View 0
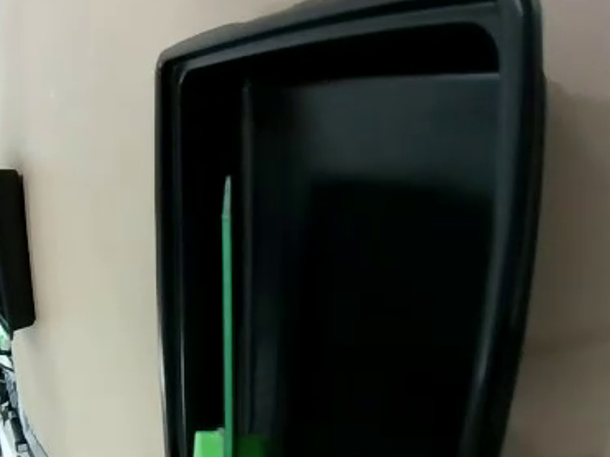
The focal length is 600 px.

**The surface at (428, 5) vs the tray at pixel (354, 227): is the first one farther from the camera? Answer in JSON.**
{"result": false}

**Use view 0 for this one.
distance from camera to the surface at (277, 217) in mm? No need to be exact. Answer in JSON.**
{"result_mm": 198}

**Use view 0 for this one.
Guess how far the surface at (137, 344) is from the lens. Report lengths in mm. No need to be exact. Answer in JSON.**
{"result_mm": 321}

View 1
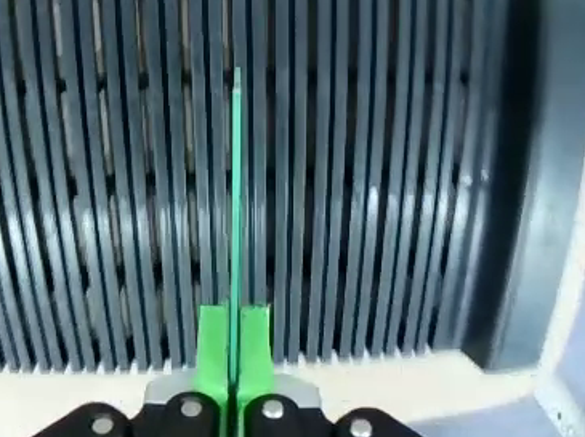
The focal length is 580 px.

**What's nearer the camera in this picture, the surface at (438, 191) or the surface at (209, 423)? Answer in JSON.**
{"result": "surface at (209, 423)"}

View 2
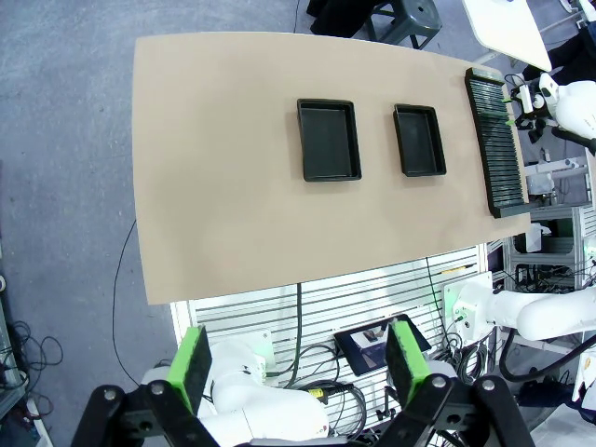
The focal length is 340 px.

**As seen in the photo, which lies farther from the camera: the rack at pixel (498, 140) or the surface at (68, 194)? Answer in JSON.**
{"result": "surface at (68, 194)"}

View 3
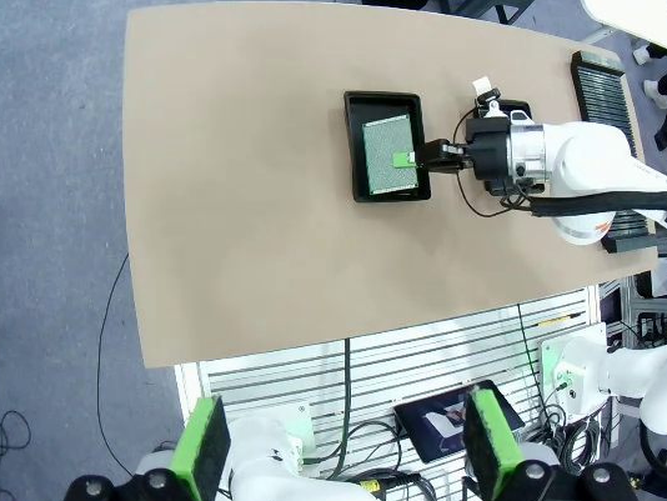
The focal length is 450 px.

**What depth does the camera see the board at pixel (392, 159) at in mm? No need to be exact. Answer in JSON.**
{"result_mm": 682}

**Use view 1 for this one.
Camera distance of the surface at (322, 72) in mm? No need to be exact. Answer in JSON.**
{"result_mm": 212}

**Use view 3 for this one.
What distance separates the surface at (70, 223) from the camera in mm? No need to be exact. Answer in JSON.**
{"result_mm": 1383}

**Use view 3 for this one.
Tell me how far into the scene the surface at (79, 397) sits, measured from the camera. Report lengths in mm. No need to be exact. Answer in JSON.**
{"result_mm": 1360}

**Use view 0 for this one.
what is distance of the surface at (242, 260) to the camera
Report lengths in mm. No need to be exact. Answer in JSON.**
{"result_mm": 212}

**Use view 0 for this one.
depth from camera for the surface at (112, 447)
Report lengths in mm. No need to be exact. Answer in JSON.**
{"result_mm": 385}

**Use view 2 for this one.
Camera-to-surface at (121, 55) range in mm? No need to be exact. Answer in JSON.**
{"result_mm": 1373}

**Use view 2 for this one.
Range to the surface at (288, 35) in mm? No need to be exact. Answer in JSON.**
{"result_mm": 732}

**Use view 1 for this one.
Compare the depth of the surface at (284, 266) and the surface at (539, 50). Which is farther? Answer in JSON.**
{"result": "surface at (284, 266)"}

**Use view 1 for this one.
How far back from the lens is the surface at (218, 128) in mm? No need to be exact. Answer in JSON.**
{"result_mm": 214}

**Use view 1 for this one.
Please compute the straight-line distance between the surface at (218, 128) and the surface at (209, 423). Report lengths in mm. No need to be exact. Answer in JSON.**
{"result_mm": 136}

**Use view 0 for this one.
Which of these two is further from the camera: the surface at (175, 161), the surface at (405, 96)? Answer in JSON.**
{"result": "surface at (175, 161)"}

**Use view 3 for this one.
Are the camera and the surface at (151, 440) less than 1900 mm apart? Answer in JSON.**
{"result": true}

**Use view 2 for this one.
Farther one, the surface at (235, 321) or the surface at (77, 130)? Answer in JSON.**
{"result": "surface at (77, 130)"}

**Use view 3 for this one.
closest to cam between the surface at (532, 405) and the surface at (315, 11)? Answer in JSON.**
{"result": "surface at (315, 11)"}

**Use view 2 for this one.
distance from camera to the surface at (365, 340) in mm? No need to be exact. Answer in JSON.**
{"result_mm": 881}

